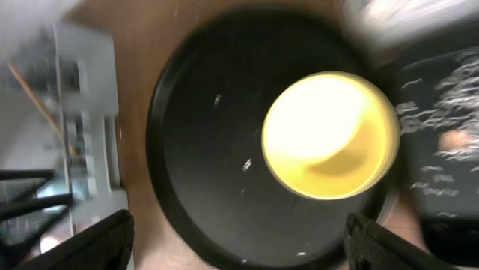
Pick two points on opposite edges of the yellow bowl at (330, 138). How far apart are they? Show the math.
True size ≈ 13.7 cm
Edge pixels: (262, 135), (398, 135)
Size in the image = 398 − 262 = 136 px
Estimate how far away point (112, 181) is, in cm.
46.7
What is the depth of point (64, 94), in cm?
41.1
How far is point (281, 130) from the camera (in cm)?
27.6
